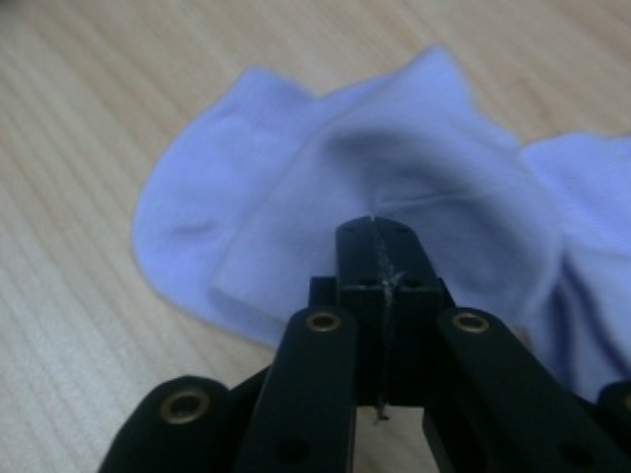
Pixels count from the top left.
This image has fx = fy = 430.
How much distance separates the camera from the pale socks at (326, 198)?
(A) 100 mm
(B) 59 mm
(A)
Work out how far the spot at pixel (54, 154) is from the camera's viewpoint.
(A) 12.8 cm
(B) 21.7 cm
(A)
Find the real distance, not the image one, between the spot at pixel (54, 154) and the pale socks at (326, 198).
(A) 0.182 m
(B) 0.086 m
(B)
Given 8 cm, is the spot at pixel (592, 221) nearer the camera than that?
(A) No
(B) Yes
(A)
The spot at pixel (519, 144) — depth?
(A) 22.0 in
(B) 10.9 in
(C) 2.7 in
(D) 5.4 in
(D)
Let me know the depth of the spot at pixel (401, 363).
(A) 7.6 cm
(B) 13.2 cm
(A)
